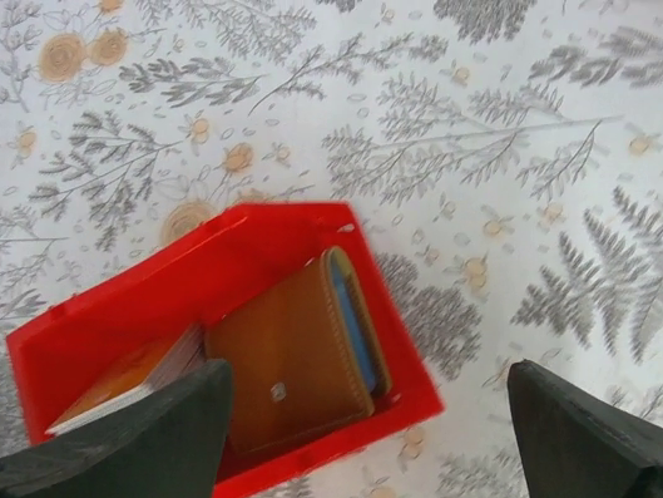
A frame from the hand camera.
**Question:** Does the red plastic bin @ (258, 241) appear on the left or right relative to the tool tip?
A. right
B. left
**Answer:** B

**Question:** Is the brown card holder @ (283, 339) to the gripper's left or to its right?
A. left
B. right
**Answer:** A

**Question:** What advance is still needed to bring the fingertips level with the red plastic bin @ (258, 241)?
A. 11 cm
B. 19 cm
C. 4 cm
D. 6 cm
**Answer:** A

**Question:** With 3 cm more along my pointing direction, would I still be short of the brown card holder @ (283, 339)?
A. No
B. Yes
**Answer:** B

